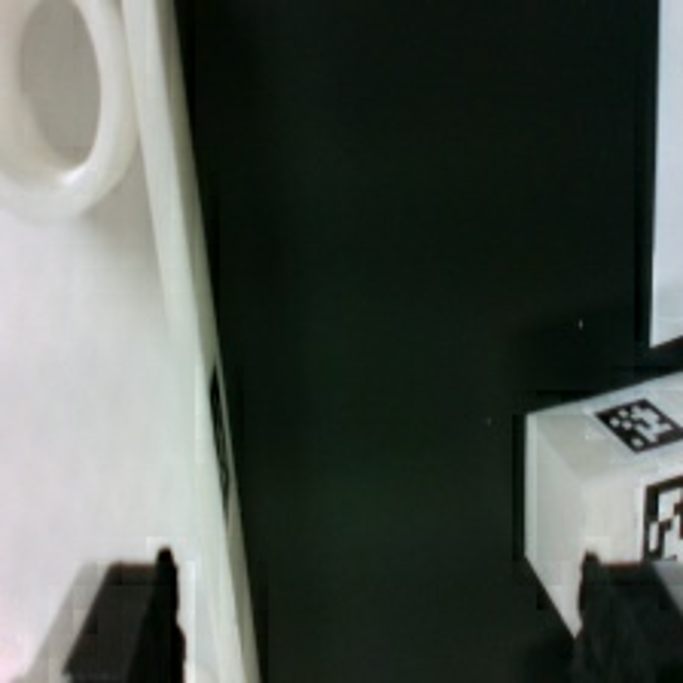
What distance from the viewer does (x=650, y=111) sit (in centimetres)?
15.4

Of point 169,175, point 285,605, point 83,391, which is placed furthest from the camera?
point 285,605

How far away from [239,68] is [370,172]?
0.131 feet

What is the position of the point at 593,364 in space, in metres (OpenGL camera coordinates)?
(0.083, -0.005, -0.164)

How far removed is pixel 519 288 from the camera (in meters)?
0.155

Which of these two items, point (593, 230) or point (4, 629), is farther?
point (593, 230)

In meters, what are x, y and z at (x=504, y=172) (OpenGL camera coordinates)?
(0.049, 0.028, -0.148)

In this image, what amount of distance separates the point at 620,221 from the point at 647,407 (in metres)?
0.035

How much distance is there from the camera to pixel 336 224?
0.463 feet

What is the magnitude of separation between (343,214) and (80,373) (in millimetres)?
76

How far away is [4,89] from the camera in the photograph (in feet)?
0.385

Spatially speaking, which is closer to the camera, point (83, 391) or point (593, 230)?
point (83, 391)

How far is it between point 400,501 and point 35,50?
0.124 m

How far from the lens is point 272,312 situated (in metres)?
0.141

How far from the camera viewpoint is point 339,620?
0.525ft

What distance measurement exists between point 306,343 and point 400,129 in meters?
0.045

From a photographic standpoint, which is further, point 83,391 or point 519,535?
point 519,535

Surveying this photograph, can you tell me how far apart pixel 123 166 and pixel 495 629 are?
0.479 ft

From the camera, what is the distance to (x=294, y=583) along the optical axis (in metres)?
0.155

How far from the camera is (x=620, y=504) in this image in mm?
137

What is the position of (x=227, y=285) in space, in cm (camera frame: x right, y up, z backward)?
(-3.4, 0.8, -13.8)

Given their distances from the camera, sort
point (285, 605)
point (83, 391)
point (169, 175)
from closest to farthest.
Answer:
1. point (169, 175)
2. point (83, 391)
3. point (285, 605)

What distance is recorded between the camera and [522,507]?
16.8 cm
